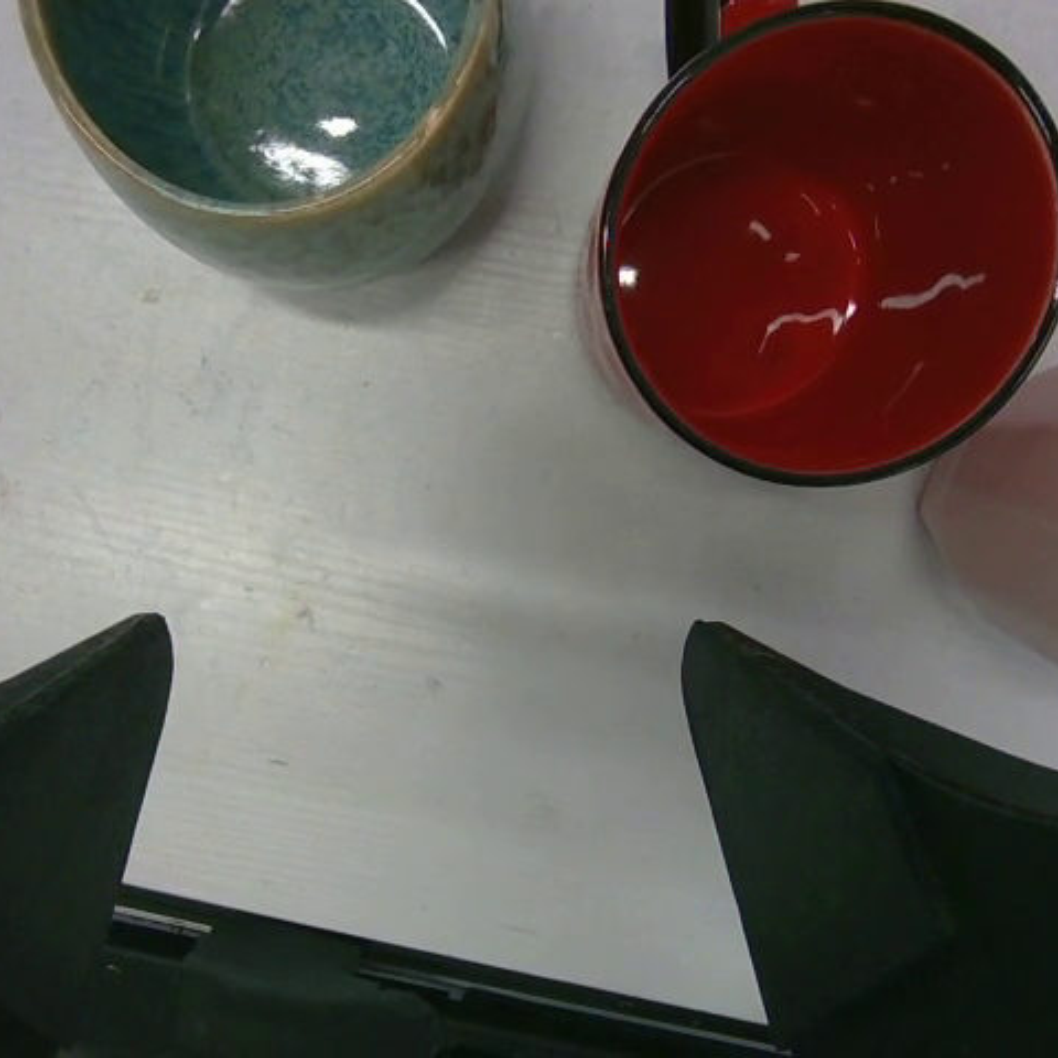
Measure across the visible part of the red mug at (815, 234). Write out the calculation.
Actual size ≈ 8.8 cm
Edge pixels: (617, 165), (1056, 319)
Size in the image = √((1056 - 617)² + (319 - 165)²) = 465 px
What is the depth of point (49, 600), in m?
0.273
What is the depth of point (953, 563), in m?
0.230
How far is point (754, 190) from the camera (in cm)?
23.3
